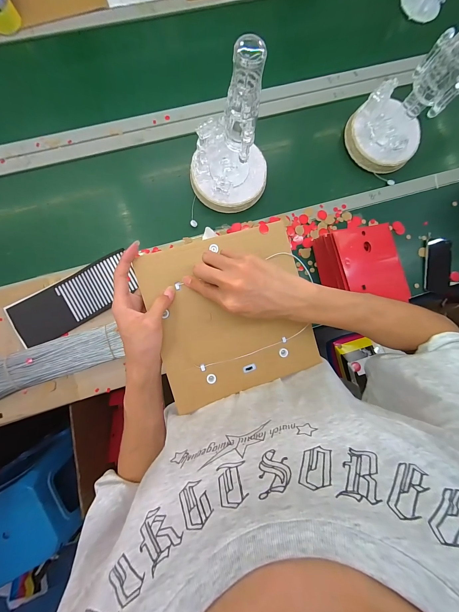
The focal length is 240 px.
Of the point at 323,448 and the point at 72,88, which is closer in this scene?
the point at 323,448

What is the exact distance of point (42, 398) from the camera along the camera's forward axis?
626 millimetres

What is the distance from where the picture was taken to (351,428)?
8.48 inches

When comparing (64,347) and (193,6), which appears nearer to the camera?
(64,347)

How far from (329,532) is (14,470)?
1.56 meters

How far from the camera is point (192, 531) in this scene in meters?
0.17

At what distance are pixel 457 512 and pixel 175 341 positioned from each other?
288 mm

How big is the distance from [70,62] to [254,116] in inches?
29.46

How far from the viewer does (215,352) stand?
34.0 centimetres

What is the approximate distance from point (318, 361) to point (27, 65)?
1181 millimetres

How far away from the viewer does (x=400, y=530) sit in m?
0.15

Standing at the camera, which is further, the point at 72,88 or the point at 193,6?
the point at 72,88

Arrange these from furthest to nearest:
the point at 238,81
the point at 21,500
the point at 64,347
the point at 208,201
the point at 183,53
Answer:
the point at 21,500 → the point at 183,53 → the point at 208,201 → the point at 64,347 → the point at 238,81

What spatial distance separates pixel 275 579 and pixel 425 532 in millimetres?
95

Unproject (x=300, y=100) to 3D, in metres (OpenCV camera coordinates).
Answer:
(0.236, -0.686, 0.809)

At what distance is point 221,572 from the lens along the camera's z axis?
143 millimetres

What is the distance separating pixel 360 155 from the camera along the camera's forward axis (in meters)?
0.73

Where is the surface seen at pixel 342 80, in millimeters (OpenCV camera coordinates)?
(357, -717, 769)

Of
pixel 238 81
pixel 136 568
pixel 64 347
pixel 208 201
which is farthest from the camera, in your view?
pixel 208 201

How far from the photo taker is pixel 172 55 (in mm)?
799

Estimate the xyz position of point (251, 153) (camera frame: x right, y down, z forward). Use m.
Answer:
(0.060, -0.423, 0.672)

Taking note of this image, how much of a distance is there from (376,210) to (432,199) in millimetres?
162

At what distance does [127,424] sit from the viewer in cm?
33.1
